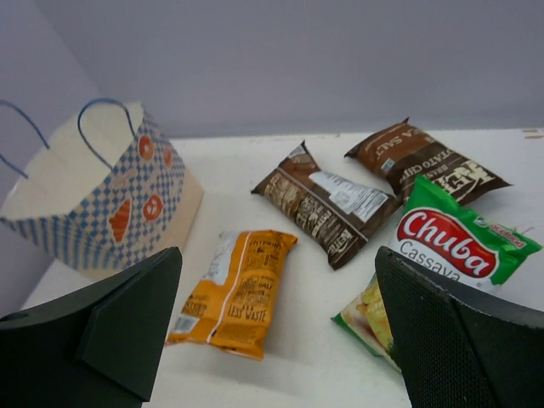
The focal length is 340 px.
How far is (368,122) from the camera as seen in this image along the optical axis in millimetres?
815

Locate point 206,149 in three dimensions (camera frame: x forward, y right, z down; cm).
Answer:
(93.0, -20.0, -16.7)

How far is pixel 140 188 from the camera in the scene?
576mm

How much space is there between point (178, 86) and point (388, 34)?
1.757 feet

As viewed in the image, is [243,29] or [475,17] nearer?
[475,17]

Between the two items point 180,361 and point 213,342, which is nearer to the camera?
point 213,342

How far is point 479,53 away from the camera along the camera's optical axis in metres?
0.620

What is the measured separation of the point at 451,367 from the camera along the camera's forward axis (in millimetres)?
84

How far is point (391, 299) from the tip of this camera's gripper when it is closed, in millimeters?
52

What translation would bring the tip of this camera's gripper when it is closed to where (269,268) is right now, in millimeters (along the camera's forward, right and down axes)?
(416, -14, 81)

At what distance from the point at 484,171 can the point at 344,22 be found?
14.90 inches

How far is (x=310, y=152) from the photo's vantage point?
0.809m

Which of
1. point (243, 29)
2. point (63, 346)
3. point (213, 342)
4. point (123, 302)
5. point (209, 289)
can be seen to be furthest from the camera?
point (243, 29)

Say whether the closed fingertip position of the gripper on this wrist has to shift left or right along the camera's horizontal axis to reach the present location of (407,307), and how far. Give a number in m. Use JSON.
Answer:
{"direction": "right", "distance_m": 0.045}

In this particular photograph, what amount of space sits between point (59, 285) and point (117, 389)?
83.6cm

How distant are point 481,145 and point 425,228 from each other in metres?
0.360

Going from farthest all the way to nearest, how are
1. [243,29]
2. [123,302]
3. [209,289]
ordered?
[243,29] → [209,289] → [123,302]

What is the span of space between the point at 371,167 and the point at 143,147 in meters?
0.435

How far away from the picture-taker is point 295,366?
20.80 inches

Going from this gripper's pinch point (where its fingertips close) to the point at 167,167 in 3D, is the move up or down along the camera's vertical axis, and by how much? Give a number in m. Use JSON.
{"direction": "up", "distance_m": 0.099}

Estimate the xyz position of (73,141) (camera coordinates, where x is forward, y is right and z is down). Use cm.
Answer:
(64.5, -40.0, -13.2)

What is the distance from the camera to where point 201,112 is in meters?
0.934

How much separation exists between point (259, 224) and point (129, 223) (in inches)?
10.33

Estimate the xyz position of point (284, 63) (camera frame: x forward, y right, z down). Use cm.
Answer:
(74.4, 1.2, -32.6)

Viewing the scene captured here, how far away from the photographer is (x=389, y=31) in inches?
24.84

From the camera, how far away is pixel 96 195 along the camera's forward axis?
496 mm

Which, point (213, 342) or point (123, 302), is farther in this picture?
point (213, 342)
